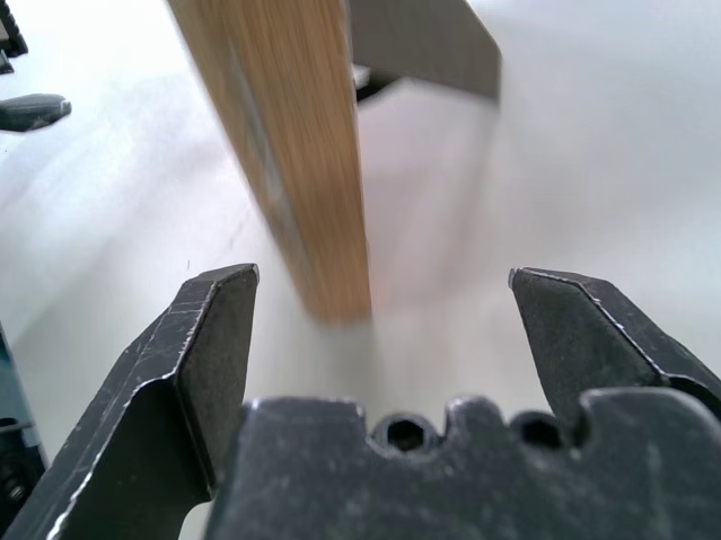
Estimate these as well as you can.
Is point (434, 346) at less than 82 millimeters from the camera? -> no
Checking: how far is point (185, 441) from my camera right now in millimetres? Just the number. -> 62
What distance is point (126, 112) from the camera at in millimetres? Just the number. -> 301
How far is point (185, 441) to point (432, 211) in millimetres? Just the number. -> 136
Distance of point (513, 134) from the lens in millimetres? Just the number. -> 177
